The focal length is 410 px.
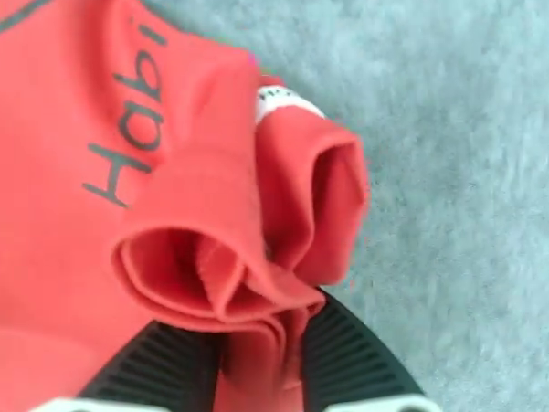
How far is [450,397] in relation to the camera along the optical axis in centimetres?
22.1

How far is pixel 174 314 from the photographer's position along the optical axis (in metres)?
0.093

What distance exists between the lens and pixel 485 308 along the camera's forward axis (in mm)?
205

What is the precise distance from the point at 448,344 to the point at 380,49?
0.487 ft

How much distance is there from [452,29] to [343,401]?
13.6 cm

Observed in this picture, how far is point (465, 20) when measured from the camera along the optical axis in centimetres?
15.2

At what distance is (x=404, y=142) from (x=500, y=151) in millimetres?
48

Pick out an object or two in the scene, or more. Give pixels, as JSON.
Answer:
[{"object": "red shirt", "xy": [167, 171]}]

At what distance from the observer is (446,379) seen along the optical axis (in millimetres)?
215

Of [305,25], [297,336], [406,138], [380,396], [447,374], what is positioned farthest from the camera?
[447,374]

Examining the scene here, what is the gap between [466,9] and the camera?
15.0 centimetres

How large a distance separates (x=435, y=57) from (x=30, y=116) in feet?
0.448

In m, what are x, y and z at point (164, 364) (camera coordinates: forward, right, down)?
(0.089, -0.024, 0.034)

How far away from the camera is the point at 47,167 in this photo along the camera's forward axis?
12.2cm

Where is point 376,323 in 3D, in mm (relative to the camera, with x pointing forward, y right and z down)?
(189, 47, 55)

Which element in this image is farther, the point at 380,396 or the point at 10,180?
the point at 10,180

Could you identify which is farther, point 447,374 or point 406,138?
point 447,374

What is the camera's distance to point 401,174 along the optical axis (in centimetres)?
16.6
